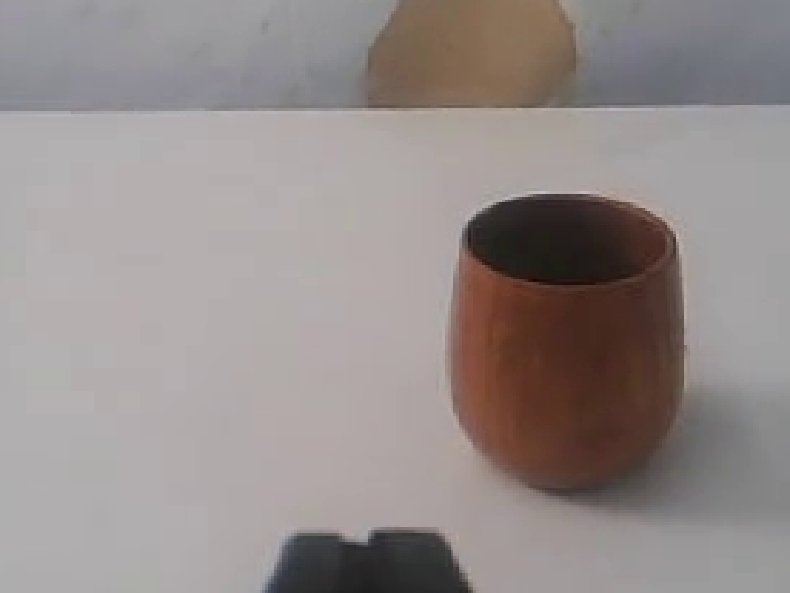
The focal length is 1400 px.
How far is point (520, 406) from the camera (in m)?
0.424
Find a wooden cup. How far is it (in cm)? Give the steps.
Location: (566, 334)
Opposite edges: (566, 195), (566, 491)
Apparent size = 491 - 195 = 296 px
Real size ≈ 9.5 cm
Depth = focal length * real size / apparent size = 1400 * 9.5 / 296 = 44.9 cm
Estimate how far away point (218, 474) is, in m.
0.454
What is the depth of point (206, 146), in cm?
70.8
